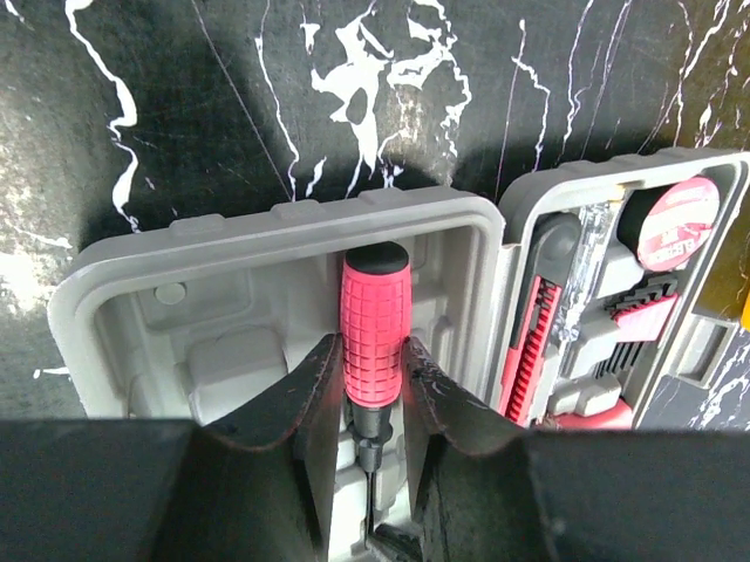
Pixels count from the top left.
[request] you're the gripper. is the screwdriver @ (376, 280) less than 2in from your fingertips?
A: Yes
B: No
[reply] A
